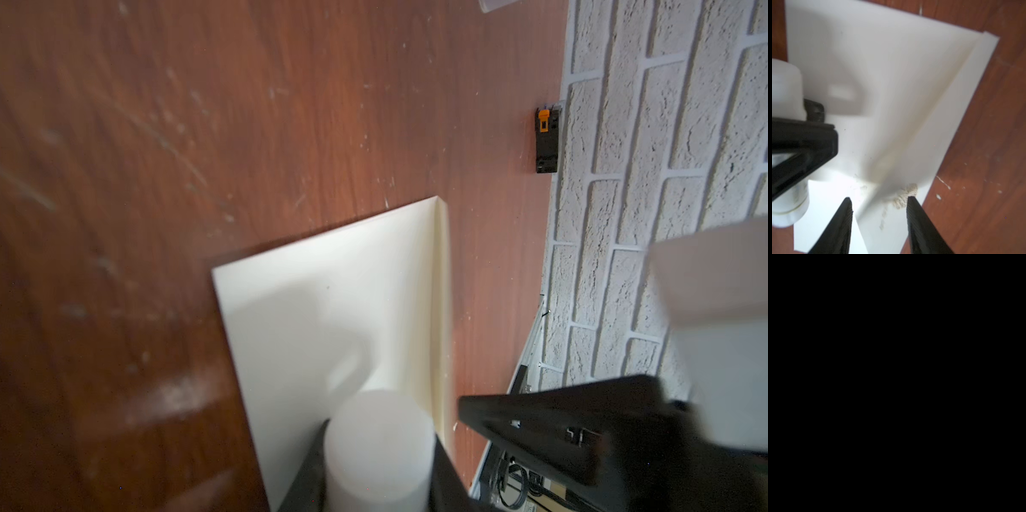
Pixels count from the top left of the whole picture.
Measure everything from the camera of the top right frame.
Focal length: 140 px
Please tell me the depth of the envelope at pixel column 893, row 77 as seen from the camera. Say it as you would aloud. eight centimetres
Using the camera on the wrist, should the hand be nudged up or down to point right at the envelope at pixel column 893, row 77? up
